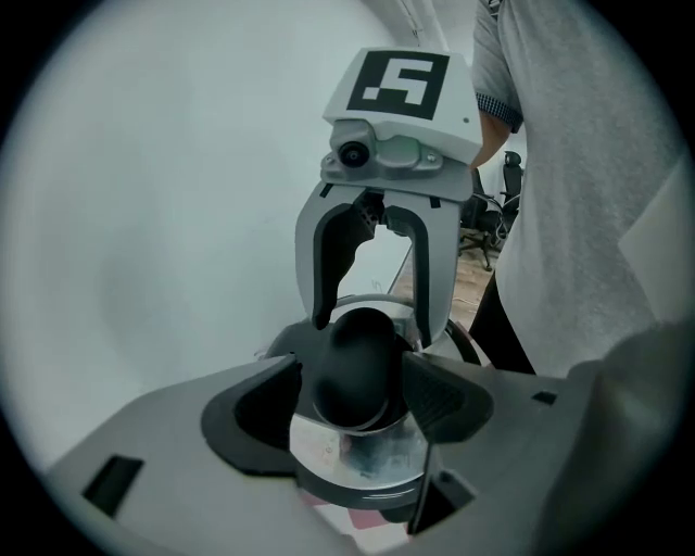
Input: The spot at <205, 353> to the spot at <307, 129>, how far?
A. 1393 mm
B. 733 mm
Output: B
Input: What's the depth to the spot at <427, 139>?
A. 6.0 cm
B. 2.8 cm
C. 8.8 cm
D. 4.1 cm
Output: C
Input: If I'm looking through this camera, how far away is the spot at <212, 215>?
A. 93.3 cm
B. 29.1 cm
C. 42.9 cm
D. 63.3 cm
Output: B
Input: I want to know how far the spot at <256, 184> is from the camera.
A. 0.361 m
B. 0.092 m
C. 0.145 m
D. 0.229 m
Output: A
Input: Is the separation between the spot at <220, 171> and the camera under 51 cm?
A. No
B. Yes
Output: B
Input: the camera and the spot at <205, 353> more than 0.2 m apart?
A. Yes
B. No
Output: A
